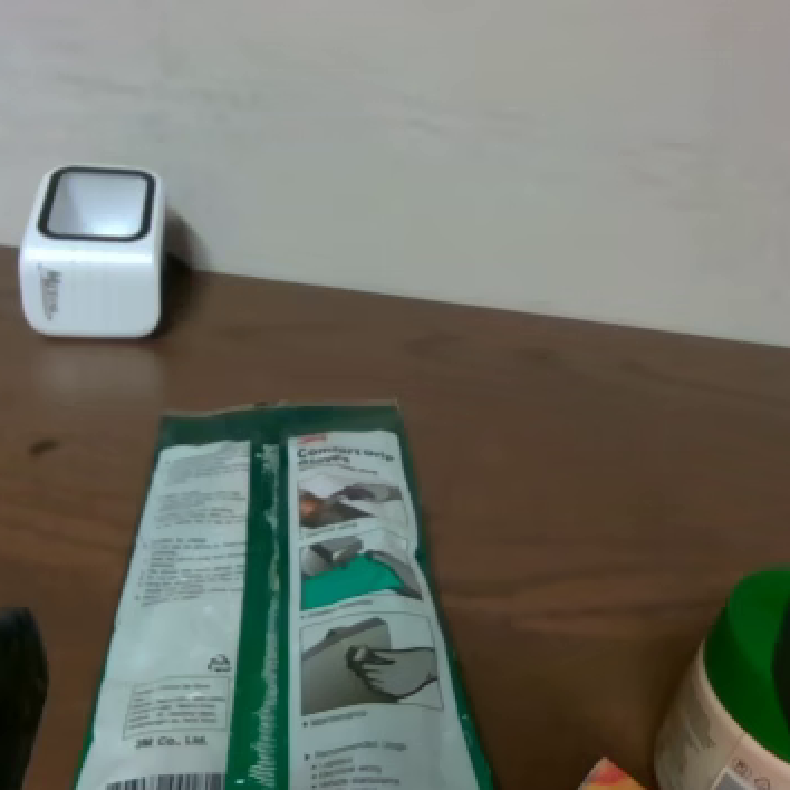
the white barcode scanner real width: 9.0 centimeters
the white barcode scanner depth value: 47.2 centimeters
